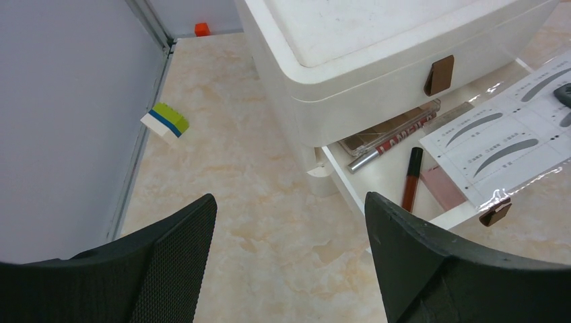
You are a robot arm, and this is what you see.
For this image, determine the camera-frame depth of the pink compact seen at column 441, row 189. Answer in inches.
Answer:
12.5 in
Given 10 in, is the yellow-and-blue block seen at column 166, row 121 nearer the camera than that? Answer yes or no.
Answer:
No
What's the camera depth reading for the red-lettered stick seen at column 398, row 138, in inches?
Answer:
13.9 in
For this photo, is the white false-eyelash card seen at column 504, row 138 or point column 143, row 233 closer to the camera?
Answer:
Point column 143, row 233
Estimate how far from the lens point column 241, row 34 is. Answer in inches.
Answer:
24.6 in
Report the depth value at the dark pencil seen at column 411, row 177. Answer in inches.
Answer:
13.0 in
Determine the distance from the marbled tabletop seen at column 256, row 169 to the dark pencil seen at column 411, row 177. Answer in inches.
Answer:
9.5 in
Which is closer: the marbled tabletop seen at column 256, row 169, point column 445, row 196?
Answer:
Point column 445, row 196
